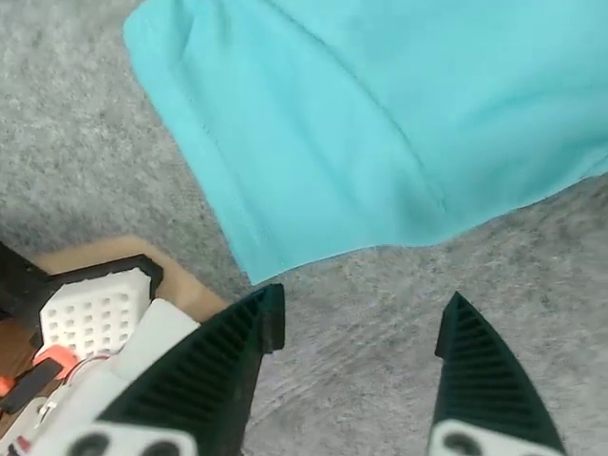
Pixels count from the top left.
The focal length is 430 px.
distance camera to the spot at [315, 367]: 248 millimeters
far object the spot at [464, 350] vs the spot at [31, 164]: The spot at [31, 164]
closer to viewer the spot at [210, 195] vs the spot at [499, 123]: The spot at [499, 123]
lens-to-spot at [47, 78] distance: 179 millimeters
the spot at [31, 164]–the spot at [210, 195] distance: 84 millimeters
